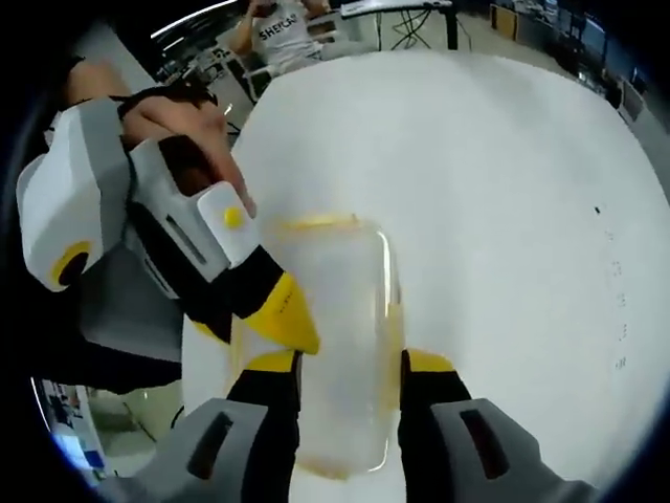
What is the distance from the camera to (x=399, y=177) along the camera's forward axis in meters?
0.229

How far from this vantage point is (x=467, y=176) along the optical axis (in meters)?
0.208

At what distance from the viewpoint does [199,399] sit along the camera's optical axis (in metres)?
0.206

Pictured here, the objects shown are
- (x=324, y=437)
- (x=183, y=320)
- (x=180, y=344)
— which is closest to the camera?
(x=324, y=437)

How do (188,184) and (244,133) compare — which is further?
(244,133)

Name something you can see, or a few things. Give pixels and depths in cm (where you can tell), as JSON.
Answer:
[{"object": "container", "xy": [335, 345], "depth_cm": 19.0}, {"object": "white shirt", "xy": [288, 23]}, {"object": "table", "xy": [503, 189], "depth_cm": 19.1}, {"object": "latch", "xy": [395, 314], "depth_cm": 18.5}]

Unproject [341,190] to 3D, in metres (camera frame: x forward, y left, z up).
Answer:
(0.243, 0.002, 0.073)

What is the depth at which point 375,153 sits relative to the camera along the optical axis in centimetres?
24.9

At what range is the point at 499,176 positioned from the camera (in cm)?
19.7

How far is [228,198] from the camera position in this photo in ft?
0.247

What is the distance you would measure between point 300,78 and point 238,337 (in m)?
0.551

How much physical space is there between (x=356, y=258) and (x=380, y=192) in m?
0.077

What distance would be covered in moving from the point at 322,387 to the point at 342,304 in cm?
8.2

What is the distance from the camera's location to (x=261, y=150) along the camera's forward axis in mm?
319

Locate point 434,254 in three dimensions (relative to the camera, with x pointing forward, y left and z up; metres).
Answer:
(0.192, -0.084, 0.001)

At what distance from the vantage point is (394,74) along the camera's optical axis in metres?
0.314

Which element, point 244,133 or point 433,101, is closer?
point 433,101

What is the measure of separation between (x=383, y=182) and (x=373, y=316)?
5.55 inches
